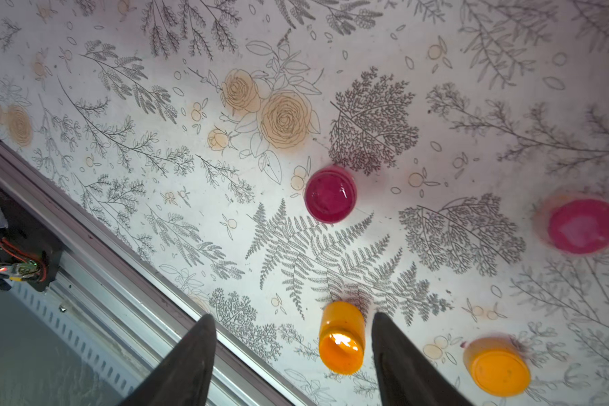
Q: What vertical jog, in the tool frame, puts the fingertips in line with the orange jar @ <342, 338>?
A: Down 5.9 centimeters
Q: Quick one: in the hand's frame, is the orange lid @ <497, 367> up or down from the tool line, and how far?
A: Down 7.6 centimeters
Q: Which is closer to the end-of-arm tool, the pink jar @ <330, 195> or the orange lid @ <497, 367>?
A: The pink jar
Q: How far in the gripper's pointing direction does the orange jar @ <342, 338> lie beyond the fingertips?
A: 3.6 centimeters
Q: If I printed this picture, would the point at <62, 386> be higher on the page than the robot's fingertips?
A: No
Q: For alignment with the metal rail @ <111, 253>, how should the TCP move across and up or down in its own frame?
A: Left 17.6 centimeters, then down 5.4 centimeters
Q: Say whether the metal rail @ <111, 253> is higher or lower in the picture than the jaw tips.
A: Higher
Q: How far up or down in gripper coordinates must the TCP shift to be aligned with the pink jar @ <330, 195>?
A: Up 3.0 centimeters
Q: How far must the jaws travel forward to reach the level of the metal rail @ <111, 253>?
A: 11.1 centimeters
